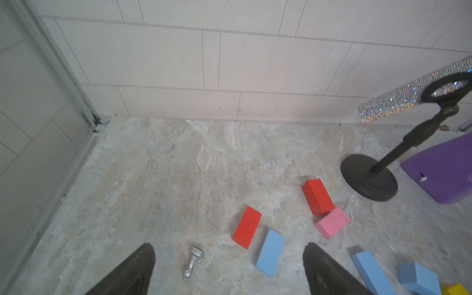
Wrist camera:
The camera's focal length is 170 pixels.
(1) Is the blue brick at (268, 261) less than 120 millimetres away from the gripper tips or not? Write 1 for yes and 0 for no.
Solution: 0
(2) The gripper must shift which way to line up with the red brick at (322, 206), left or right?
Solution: right
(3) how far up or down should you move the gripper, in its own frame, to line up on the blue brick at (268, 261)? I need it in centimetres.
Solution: down 15.9
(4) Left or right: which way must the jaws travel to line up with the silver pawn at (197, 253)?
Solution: left
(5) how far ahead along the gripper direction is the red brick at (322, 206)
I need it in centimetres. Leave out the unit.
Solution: 16.0
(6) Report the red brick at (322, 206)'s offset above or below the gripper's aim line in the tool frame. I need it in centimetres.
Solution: down 12.3
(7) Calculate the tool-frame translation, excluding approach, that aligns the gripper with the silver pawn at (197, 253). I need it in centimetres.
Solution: left 4.6, down 14.1
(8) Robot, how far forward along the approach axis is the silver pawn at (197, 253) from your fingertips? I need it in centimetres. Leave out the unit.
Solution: 9.1
